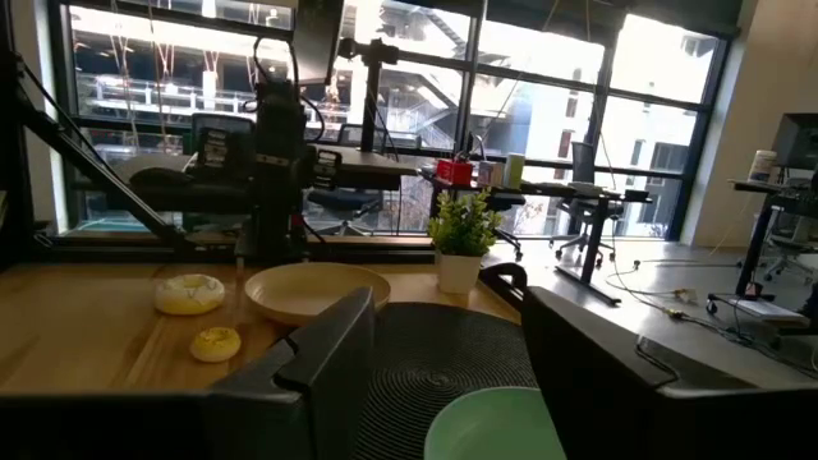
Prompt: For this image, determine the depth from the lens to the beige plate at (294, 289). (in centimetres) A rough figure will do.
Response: 61 cm

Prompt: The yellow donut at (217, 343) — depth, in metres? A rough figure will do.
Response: 0.44 m

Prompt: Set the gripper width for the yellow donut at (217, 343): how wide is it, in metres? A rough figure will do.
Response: 0.05 m

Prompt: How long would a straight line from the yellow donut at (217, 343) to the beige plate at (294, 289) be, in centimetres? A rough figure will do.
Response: 17 cm

